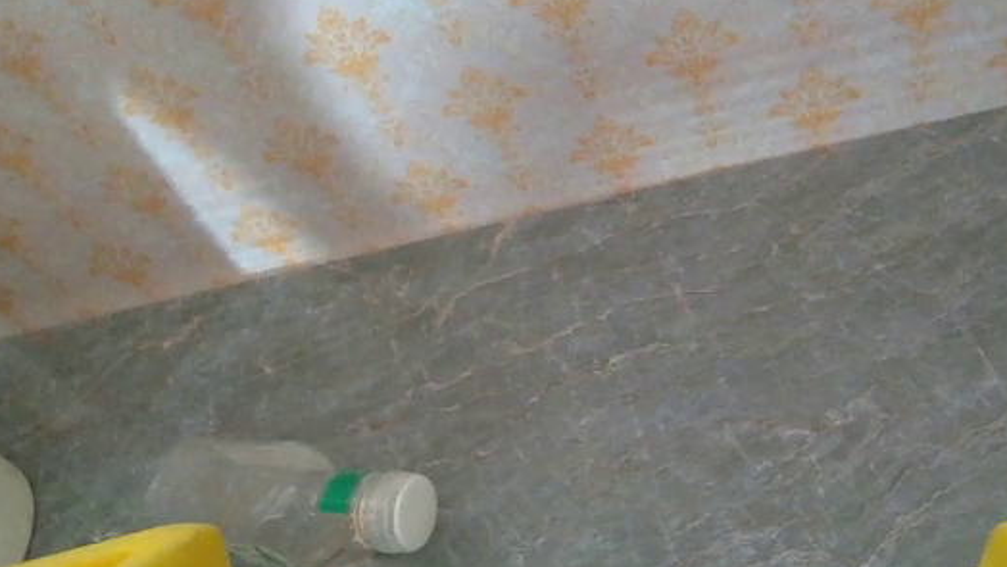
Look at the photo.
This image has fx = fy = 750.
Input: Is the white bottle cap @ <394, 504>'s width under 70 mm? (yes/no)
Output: Yes
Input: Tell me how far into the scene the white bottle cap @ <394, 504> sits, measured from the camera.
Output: The white bottle cap @ <394, 504> sits about 376 mm away.
